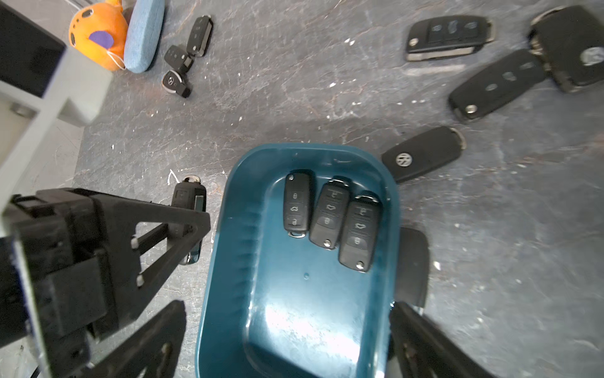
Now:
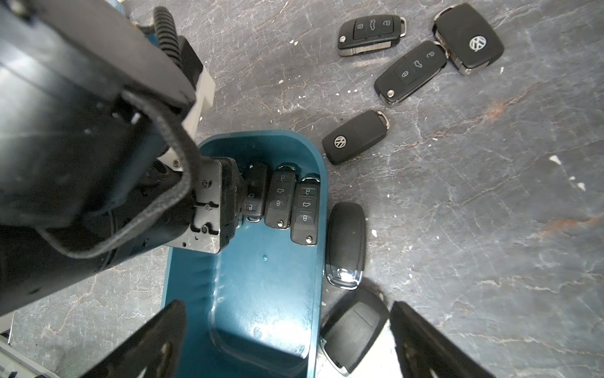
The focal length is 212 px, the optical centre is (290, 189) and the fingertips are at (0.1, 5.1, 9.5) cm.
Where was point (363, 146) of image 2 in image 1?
[431, 167]
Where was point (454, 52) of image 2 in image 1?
[558, 64]
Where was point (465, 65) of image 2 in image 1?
[573, 82]
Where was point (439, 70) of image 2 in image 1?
[533, 85]
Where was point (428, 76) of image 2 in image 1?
[520, 91]
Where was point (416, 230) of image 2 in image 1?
[491, 269]
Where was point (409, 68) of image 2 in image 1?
[497, 81]
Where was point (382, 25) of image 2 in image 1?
[464, 27]
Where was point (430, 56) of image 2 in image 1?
[525, 68]
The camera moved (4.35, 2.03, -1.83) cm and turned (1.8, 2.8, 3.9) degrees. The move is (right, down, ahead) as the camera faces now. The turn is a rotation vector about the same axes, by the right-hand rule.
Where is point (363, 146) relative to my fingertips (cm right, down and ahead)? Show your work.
Match in image 1: (431, 167)
Lens distortion: small
With the camera's turn undone = (431, 167) rotated by (-1.8, -2.8, -3.9) degrees = (415, 165)
Disparity in x = 415 − 363 = 52 px
Pixels from centre = 415 − 290 = 125 px
Depth = (focal length × move right − pixels from centre × move ahead) / disparity = (212 × 4.35 − 125 × (-1.83)) / 52 = (922.2 − (-228.75)) / 52 = 1150.95 / 52 = 22.1 cm
Right of the camera ≈ 7.6 cm
Down from the camera ≈ -4.2 cm
Offset = (right, down, depth) − fingertips = (7.6, -4.2, 22.1) − (0.1, 5.1, 9.5) = (7.5, -9.3, 12.6) cm
Between the fingers? no
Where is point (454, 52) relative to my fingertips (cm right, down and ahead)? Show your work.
Match in image 1: (558, 64)
Lens distortion: small
With the camera's turn undone = (558, 64) rotated by (-1.8, -2.8, -3.9) degrees = (520, 63)
Disparity in x = 520 − 454 = 66 px
Pixels from centre = 520 − 290 = 230 px
Depth = (focal length × move right − pixels from centre × move ahead) / disparity = (212 × 4.35 − 230 × (-1.83)) / 66 = (922.2 − (-420.9)) / 66 = 1343.1 / 66 = 20.3 cm
Right of the camera ≈ 15.8 cm
Down from the camera ≈ -12.3 cm
Offset = (right, down, depth) − fingertips = (15.8, -12.3, 20.3) − (0.1, 5.1, 9.5) = (15.7, -17.4, 10.8) cm
Between the fingers? no
